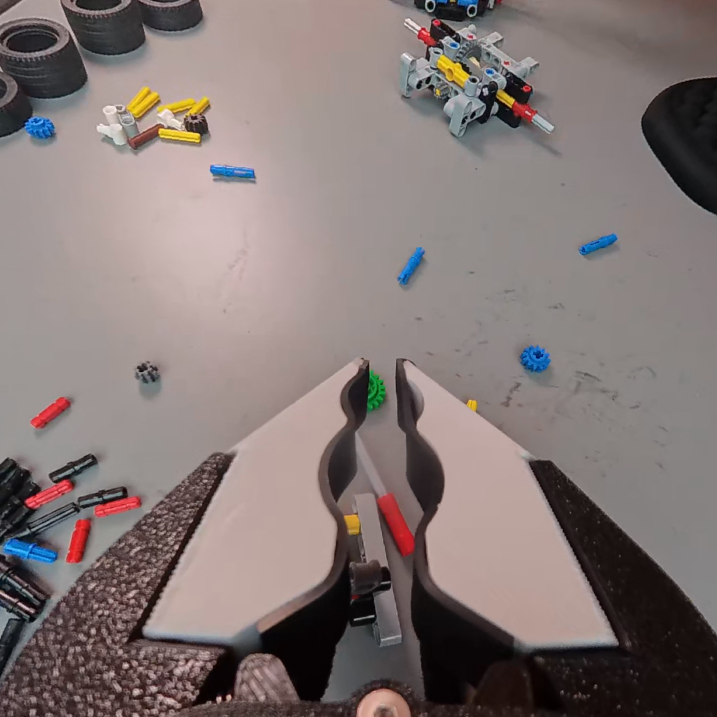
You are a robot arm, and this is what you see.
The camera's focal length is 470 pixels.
Please verify whether the lens is less than 17 cm from point (500,408). (yes/no) -> no
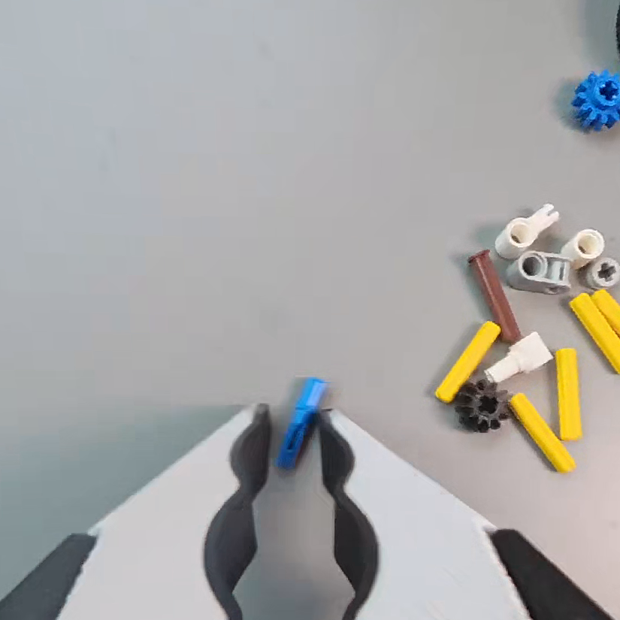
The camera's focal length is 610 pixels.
Please verify whether the lens is less than 10 cm from point (403,567). (yes/no) -> yes
